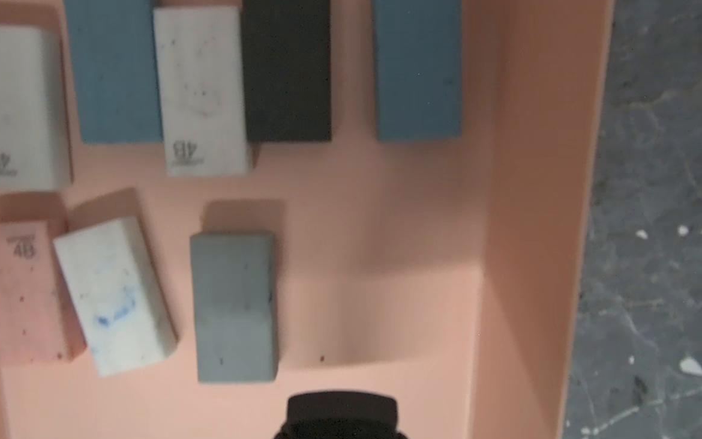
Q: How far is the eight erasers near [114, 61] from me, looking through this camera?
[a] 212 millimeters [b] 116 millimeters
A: [b] 116 millimeters
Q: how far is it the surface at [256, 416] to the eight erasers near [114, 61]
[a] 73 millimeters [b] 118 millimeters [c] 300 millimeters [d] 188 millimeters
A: [b] 118 millimeters
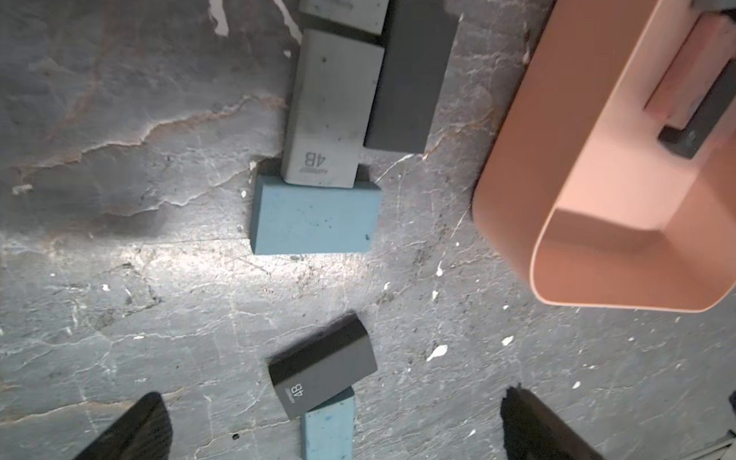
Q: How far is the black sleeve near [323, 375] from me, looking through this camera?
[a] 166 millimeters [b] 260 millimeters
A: [a] 166 millimeters
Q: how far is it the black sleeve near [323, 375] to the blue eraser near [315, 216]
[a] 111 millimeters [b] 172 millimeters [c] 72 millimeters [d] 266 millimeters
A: [c] 72 millimeters
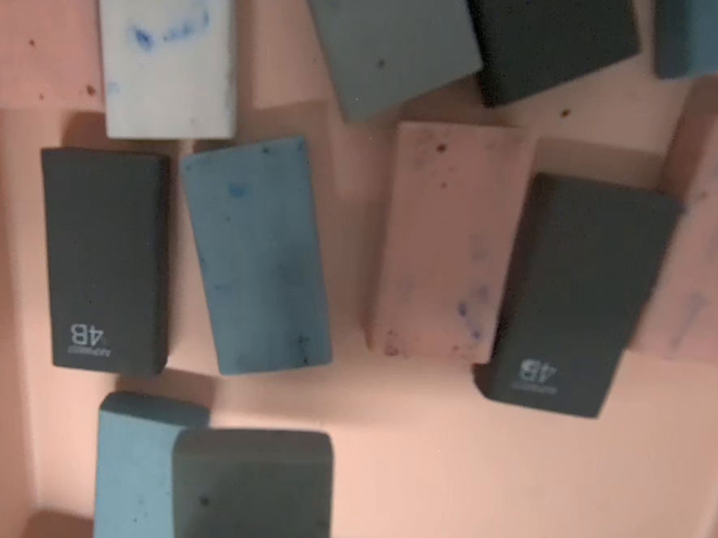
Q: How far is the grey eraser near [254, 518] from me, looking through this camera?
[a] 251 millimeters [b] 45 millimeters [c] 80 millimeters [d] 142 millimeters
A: [c] 80 millimeters
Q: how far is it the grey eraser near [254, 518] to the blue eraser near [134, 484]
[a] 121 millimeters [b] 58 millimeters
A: [b] 58 millimeters
